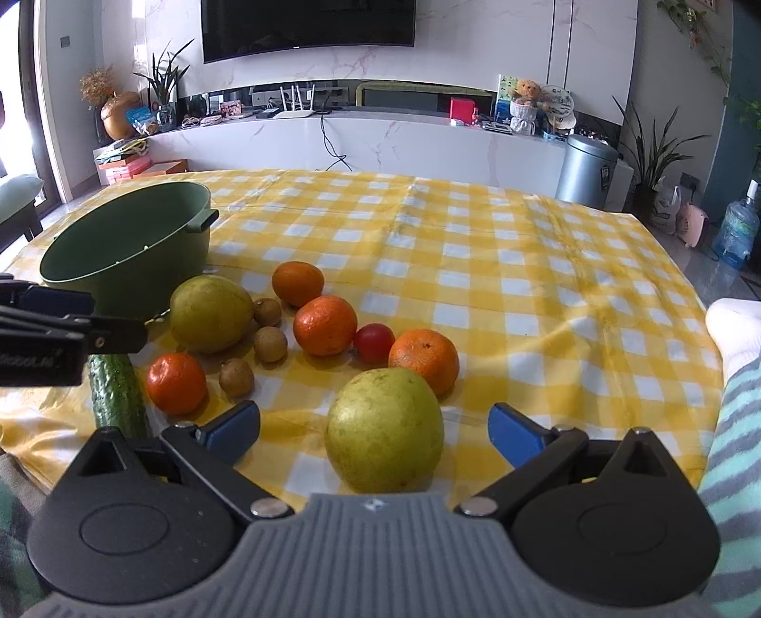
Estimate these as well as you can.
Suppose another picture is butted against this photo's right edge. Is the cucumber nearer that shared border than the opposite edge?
no
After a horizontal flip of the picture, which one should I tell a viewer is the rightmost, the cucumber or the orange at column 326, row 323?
the cucumber
